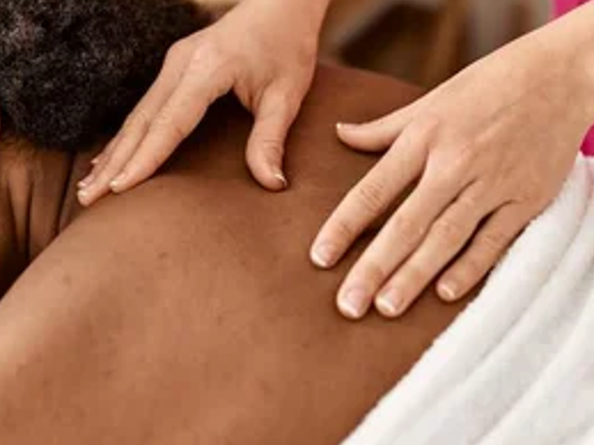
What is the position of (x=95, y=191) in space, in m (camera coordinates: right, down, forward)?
(-0.15, -0.02, 0.93)

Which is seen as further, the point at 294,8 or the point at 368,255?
the point at 294,8

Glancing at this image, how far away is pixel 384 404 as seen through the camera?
0.83 m

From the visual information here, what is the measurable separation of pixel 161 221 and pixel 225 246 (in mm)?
50

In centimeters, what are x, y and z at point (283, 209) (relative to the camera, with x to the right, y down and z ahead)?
(-1, -1, 92)

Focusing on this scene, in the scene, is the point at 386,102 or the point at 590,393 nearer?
the point at 590,393

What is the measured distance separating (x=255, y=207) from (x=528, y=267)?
204 millimetres

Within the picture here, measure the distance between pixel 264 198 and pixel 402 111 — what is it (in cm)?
13

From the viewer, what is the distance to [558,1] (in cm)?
132

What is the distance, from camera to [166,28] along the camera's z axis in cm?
108

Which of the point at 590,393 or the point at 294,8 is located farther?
the point at 294,8

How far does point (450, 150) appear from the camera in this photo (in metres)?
0.91

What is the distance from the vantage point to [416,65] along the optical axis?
3.15 metres

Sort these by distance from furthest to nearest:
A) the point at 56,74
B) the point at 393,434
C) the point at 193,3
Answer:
the point at 193,3
the point at 56,74
the point at 393,434

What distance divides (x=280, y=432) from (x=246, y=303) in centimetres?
9

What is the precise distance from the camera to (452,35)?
2.87m

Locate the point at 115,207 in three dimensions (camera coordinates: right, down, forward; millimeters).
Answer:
(-134, -11, 904)

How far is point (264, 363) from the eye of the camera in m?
0.84

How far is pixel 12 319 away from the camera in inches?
32.5

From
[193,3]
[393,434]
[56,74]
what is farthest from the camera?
[193,3]

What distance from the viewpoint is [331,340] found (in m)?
0.86

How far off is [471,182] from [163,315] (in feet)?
0.81

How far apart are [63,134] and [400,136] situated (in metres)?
0.27
